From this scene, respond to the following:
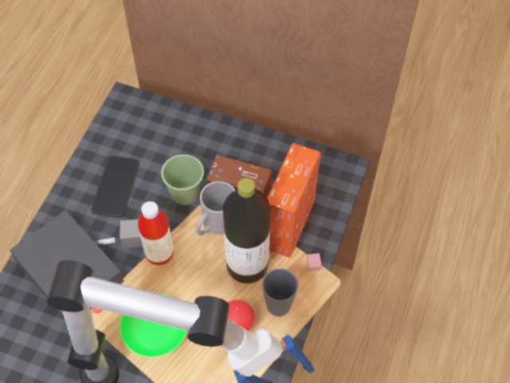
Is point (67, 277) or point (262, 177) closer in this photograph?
point (67, 277)

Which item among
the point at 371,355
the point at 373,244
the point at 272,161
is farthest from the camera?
the point at 373,244

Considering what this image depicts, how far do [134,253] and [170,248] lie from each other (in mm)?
90

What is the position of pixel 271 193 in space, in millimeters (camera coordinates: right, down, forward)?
(31, 4, 1510)

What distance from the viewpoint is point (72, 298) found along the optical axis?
1122mm

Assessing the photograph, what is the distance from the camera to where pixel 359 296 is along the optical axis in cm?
245.4

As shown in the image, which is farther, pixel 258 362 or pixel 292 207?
pixel 292 207

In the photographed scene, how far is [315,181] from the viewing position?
5.337 feet

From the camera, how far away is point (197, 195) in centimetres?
170.3

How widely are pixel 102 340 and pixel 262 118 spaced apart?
0.81 m

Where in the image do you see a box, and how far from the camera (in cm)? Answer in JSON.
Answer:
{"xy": [292, 198], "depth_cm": 150.5}

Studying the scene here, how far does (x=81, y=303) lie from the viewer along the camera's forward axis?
3.723ft

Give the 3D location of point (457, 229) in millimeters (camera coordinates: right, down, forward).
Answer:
(666, 124, 2580)

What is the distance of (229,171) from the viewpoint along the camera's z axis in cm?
167.4

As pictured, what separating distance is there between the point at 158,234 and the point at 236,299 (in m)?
0.20

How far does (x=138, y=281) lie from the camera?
162.2 centimetres

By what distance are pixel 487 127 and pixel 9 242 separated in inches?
66.60

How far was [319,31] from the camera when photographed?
1.67 meters
